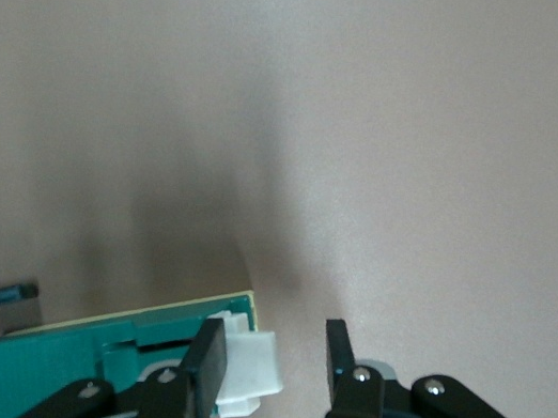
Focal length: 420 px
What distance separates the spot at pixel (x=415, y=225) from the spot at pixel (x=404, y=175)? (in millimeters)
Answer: 27
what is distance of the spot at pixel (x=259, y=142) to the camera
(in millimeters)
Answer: 223
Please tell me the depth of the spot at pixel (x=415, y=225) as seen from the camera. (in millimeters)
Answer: 221
